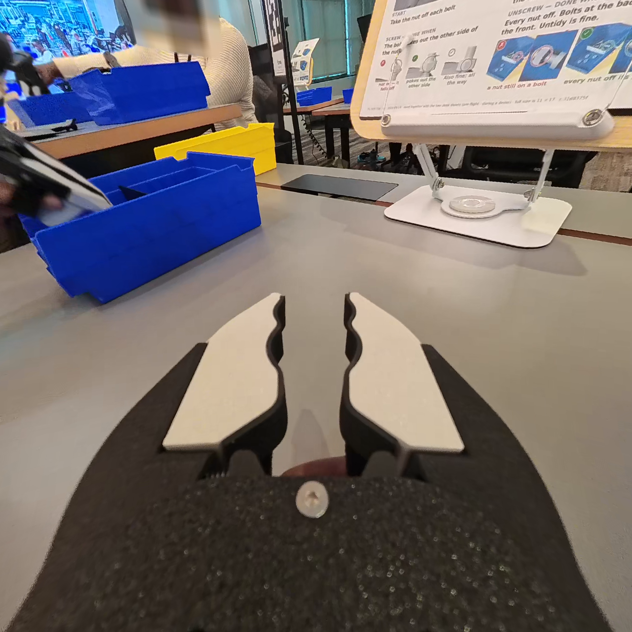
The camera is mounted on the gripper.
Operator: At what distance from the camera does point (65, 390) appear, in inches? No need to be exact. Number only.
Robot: 9
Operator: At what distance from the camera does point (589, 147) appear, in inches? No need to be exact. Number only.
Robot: 9
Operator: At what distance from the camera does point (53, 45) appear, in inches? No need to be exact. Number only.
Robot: 98
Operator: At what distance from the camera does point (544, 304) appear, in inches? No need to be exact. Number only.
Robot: 10
